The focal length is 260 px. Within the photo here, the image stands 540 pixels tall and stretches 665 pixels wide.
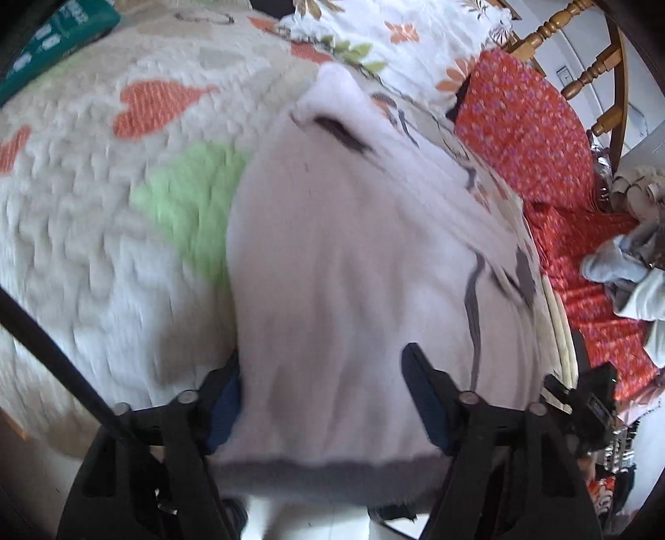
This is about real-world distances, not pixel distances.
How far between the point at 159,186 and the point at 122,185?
0.02m

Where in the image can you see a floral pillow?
(374, 37)

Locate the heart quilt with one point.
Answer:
(91, 216)

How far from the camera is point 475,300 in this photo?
8.96 inches

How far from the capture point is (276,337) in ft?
0.38

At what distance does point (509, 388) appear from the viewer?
222 mm

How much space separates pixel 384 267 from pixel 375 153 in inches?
5.00

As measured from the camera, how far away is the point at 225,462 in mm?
82

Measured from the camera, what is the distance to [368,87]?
0.35 metres

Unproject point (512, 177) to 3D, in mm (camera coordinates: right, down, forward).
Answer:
(607, -333, 639)

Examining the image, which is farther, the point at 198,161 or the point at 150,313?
the point at 198,161

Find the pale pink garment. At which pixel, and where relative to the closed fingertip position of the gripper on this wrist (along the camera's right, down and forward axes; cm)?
(353, 258), offset (1.6, -4.7, 2.7)

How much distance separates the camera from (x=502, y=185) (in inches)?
22.83

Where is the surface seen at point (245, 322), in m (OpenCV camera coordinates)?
(-0.038, 0.020, 0.112)

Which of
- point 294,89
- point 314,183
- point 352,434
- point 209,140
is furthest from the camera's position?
point 294,89

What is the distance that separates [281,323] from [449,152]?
471 millimetres

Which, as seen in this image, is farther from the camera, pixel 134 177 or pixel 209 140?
pixel 209 140

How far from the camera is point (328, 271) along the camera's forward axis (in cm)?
14.5

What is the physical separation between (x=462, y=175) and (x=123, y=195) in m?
0.46

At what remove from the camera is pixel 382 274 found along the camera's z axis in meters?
0.17
